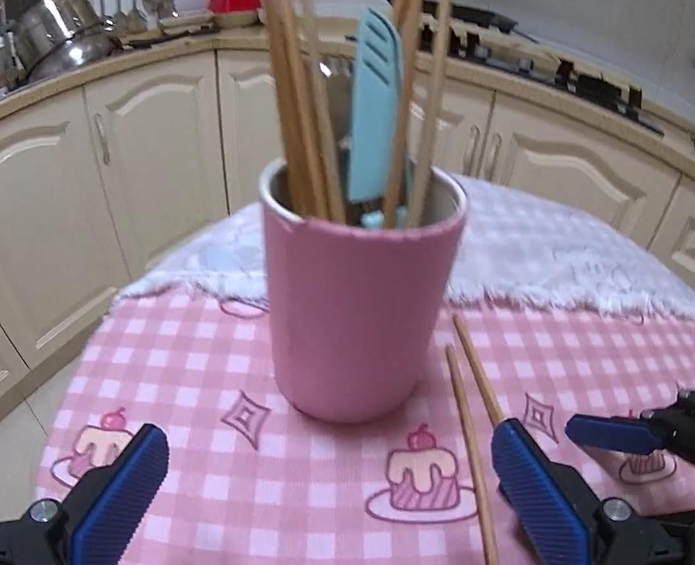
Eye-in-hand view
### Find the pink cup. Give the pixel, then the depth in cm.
(358, 321), 14.2 centimetres

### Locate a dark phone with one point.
There isn't a dark phone in this view.

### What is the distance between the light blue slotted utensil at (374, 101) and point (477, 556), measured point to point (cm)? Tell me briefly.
Around 20.5 centimetres, point to point.

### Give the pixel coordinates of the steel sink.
I don't see a steel sink.

